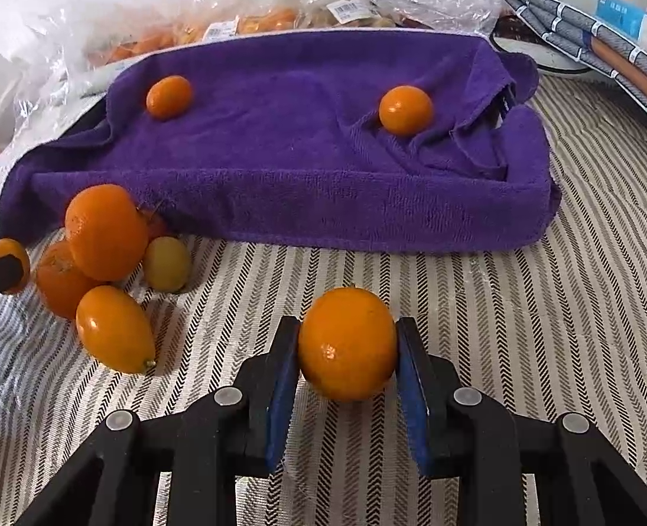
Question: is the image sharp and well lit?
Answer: Yes, it's evenly lit and mostly in focus.

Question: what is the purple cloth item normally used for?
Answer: drying or wiping things

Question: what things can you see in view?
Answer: Several round orange and yellowish fruits, a purple towel, clear plastic bags, a striped cloth and black gripper jaws.

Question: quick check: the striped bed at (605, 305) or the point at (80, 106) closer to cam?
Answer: striped bed at (605, 305)

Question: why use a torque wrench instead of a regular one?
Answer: It lets you tighten a fastener to a set torque so you don't over- or under-tighten it.

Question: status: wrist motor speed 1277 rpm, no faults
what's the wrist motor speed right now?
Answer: The wrist motor speed is 1277 rpm.

